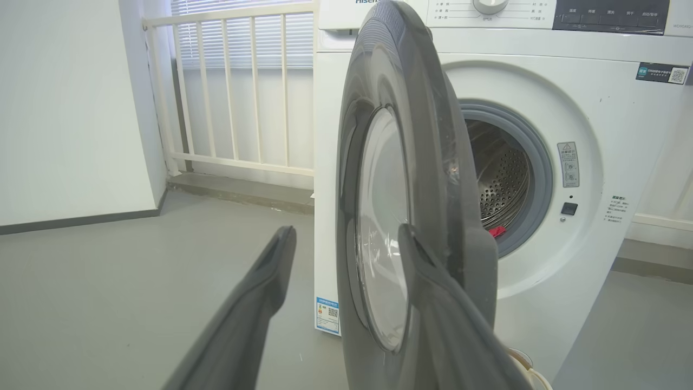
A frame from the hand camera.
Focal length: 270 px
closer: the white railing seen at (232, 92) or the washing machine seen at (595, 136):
the washing machine
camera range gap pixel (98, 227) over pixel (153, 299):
0.5 meters
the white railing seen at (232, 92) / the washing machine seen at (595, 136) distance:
1.7 meters
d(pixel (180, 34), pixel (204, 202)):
1.0 meters
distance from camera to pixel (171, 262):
1.1 meters
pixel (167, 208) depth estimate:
1.7 meters
